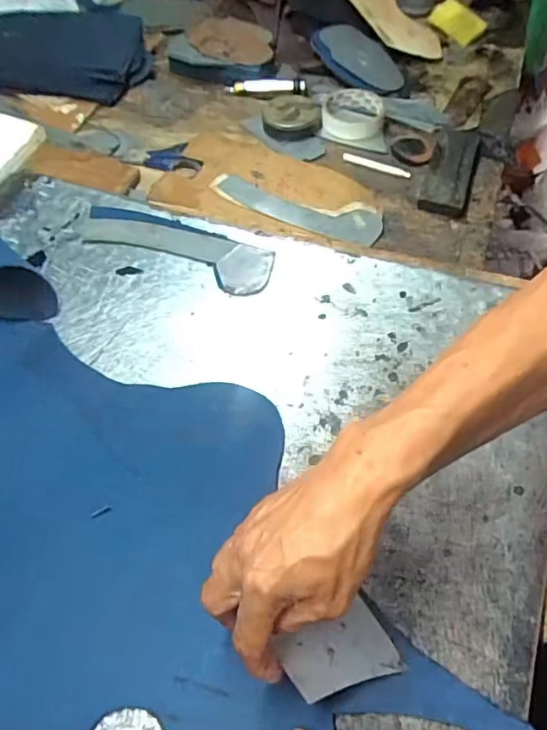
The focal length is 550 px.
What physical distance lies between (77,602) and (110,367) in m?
0.21

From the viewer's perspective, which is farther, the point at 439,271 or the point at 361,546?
the point at 439,271

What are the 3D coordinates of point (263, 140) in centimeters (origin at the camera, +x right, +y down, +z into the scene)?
(-1.3, -29.9, 73.0)

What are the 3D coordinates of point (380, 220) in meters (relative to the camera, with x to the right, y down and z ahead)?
(0.125, -0.169, 0.642)

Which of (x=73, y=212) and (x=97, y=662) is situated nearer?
(x=97, y=662)

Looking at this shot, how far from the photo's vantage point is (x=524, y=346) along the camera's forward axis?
1.007 ft

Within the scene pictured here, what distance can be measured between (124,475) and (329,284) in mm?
271

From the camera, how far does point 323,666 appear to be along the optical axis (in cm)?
34.9

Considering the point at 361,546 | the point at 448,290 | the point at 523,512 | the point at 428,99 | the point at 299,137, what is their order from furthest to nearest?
1. the point at 428,99
2. the point at 299,137
3. the point at 448,290
4. the point at 523,512
5. the point at 361,546

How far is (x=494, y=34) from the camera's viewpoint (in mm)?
897

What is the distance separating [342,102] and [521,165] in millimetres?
499

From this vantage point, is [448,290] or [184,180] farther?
[184,180]

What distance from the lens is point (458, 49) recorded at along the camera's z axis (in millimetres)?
897

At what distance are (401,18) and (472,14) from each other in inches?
4.62

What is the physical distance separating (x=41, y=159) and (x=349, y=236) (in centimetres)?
39.6

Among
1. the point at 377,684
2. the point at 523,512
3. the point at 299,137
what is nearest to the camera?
the point at 377,684

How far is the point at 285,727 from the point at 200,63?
0.84 metres

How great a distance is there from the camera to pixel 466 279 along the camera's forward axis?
53.9 centimetres

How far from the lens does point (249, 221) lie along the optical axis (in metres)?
0.63

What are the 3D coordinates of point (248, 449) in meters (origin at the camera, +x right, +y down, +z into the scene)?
(-0.021, 0.071, 0.462)

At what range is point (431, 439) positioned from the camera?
0.984 feet

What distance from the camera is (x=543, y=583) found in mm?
392

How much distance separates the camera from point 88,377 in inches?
19.35
